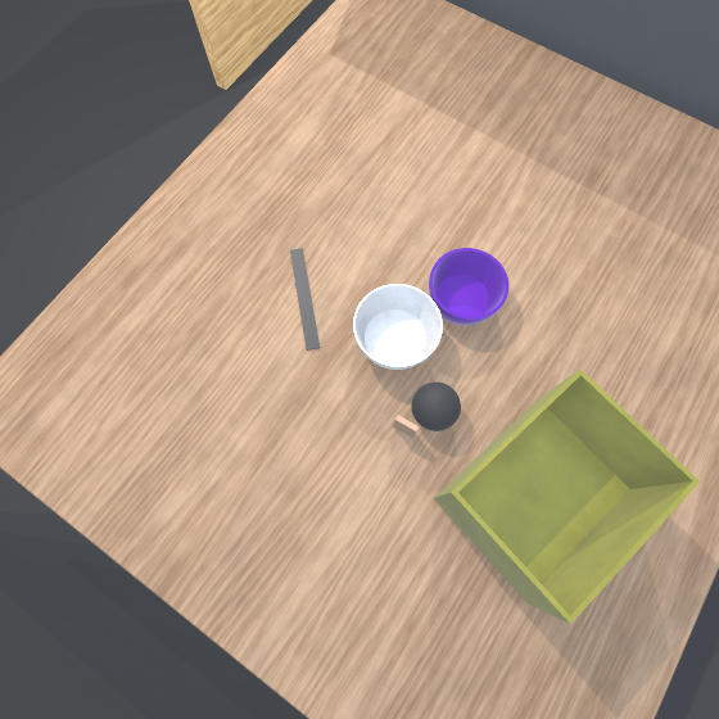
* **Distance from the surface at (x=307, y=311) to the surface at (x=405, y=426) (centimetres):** 23
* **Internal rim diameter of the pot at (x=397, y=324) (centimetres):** 12
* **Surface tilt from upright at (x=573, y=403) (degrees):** 0
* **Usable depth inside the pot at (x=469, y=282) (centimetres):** 5
